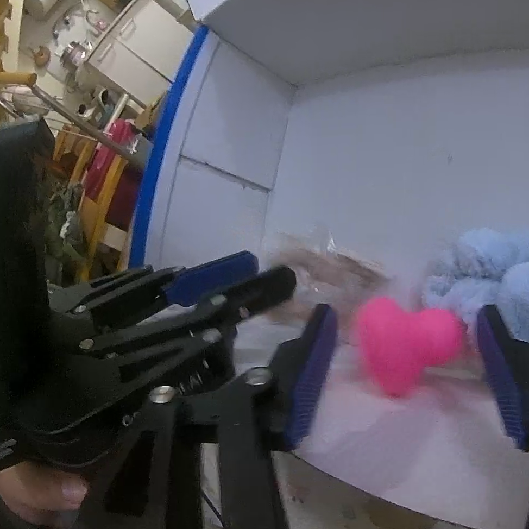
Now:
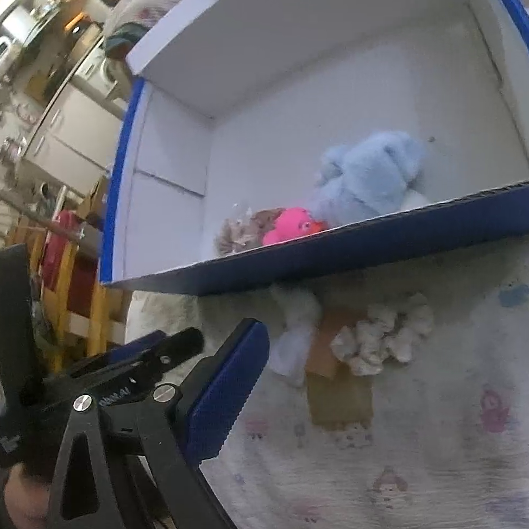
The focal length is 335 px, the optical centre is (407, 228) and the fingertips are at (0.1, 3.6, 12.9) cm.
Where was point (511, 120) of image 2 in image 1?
out of view
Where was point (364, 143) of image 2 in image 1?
out of view
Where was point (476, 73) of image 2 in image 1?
out of view
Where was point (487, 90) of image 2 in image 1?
out of view
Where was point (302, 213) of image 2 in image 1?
[419, 326]
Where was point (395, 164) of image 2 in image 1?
out of view
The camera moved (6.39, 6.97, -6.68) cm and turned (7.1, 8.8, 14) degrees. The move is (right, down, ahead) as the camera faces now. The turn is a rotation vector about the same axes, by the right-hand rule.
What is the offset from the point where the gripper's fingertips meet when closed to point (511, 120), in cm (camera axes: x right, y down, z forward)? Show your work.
Same point in image 1: out of view, so can't triangulate
Depth: about 22.1 cm
Right of the camera: about 7.4 cm
Down from the camera: about -7.7 cm
Offset = (right, down, depth) - fingertips = (7.4, -7.7, 22.1) - (0.1, 3.6, 12.9) = (7.3, -11.3, 9.2) cm
Is that point where the fingertips would close? no
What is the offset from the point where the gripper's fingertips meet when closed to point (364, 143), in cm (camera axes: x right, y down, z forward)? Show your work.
Same point in image 1: out of view, so can't triangulate
Depth: about 18.9 cm
Right of the camera = (x - centre x) * depth / focal length = (364 - 407) * 18.9 / 335 = -2.4 cm
Down from the camera = (y - centre y) * depth / focal length = (143 - 228) * 18.9 / 335 = -4.8 cm
Offset = (right, down, depth) - fingertips = (-2.4, -4.8, 18.9) - (0.1, 3.6, 12.9) = (-2.5, -8.4, 6.0) cm
Is that point where the fingertips would close? no
